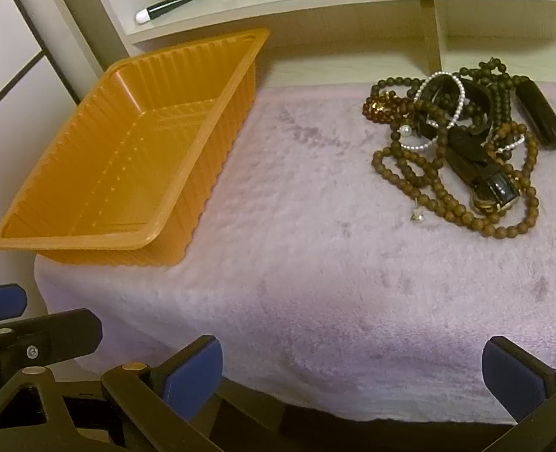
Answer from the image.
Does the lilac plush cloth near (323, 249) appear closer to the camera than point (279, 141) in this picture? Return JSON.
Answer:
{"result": true}
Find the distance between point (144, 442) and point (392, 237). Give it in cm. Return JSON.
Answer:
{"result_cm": 22.2}
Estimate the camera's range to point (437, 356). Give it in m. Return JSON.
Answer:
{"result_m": 0.215}
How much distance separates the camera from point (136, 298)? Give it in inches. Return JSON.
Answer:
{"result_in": 12.0}
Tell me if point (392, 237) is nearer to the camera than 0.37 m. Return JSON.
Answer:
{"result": true}
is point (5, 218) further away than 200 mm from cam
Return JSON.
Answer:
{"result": true}
